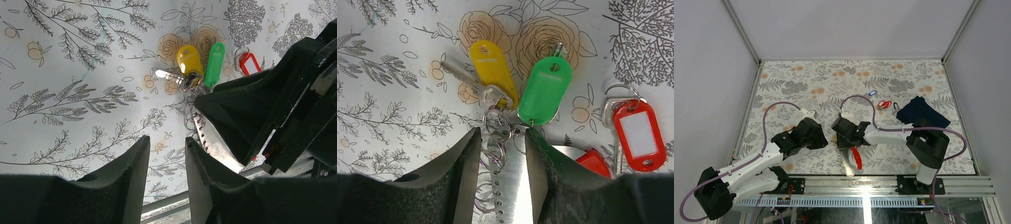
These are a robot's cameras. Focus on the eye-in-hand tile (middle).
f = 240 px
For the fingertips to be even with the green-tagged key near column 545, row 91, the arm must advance 1.0 cm.
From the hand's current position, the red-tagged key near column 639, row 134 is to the right.
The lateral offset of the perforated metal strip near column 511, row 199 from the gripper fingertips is 0.7 cm right.
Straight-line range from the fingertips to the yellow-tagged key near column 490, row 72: 3.8 cm.
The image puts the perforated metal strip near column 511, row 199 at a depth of 19.1 cm.
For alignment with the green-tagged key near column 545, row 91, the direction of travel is right.
